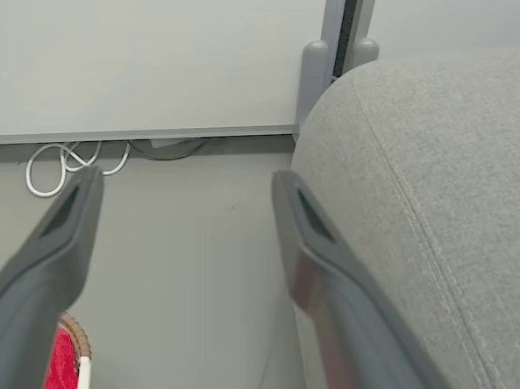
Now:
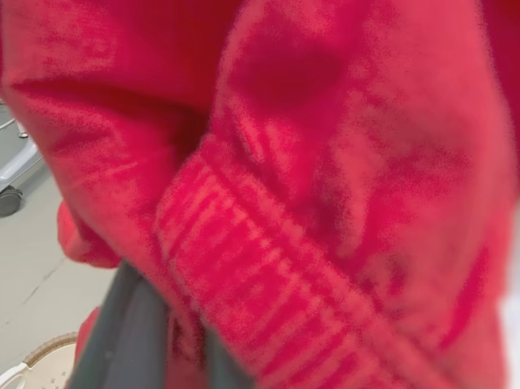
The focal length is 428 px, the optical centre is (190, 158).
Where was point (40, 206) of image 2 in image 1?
out of view
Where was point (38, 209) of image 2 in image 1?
out of view
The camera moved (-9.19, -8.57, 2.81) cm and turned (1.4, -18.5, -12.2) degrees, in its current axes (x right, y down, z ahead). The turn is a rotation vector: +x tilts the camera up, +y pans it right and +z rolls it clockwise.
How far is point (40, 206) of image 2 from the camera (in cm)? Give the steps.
In image 1: out of view, so can't triangulate
Depth ≈ 89.1 cm
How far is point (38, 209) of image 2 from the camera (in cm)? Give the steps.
In image 1: out of view, so can't triangulate
Depth ≈ 88.2 cm
